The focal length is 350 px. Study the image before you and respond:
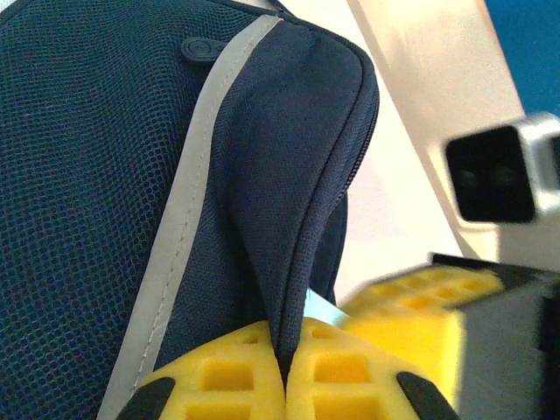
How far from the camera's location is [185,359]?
0.070m

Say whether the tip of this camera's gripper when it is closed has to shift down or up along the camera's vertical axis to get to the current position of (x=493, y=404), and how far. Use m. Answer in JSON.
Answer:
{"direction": "down", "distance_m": 0.027}

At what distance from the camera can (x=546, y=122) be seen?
129 mm

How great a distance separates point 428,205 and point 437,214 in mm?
28

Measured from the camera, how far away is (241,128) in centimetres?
10.6

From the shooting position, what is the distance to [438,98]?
0.498 metres

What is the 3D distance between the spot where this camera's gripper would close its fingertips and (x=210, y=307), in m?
0.023

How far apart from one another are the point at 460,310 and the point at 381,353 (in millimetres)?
52

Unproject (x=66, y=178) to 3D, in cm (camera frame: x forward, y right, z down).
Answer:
(10.6, -6.7, -0.9)

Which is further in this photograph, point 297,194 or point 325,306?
point 325,306

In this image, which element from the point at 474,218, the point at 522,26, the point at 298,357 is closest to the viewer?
the point at 298,357

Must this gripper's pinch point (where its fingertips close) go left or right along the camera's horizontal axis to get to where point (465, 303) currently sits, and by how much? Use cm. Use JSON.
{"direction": "right", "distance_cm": 5.9}

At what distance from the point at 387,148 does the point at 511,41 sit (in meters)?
0.191

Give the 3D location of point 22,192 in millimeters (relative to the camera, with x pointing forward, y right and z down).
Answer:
(100, -76, -5)

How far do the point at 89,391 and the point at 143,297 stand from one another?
26mm

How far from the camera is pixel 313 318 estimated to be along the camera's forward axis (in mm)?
90

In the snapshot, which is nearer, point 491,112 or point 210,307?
point 210,307

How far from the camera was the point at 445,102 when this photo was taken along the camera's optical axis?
496 mm

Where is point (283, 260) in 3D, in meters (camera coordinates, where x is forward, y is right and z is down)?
(0.078, 0.001, 0.011)

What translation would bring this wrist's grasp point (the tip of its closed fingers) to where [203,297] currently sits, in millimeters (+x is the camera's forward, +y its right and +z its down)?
(3, -23, -10)

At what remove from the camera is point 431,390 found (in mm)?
58

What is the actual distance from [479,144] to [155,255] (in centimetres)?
14.1

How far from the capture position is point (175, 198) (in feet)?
0.327

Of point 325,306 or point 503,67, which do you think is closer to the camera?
point 325,306

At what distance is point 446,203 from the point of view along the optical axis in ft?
1.845

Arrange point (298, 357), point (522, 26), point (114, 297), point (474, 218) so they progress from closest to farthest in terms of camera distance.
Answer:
point (298, 357)
point (114, 297)
point (474, 218)
point (522, 26)

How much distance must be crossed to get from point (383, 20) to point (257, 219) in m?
0.501
